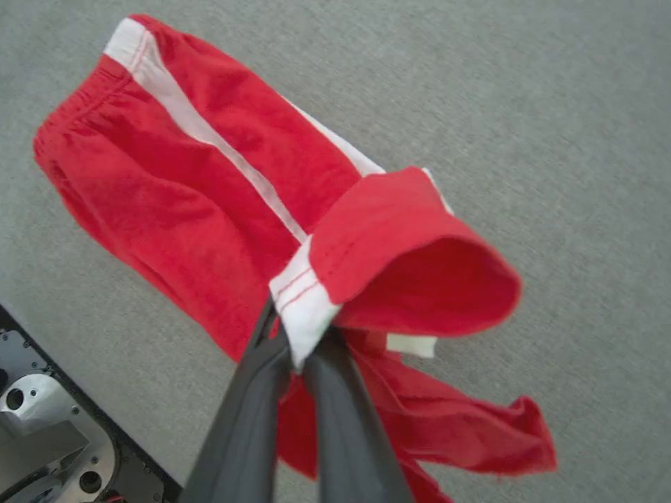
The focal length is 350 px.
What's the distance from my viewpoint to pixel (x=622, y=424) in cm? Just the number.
20.2

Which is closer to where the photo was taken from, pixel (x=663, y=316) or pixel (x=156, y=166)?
pixel (x=156, y=166)

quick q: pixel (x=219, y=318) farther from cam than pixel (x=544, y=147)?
Nope.

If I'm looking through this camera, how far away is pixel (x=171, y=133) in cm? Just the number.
18.3

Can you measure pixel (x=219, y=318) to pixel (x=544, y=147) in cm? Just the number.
22.1

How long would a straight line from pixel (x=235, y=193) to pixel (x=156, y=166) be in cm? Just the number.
4.7

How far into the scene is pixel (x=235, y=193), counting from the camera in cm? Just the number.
19.2

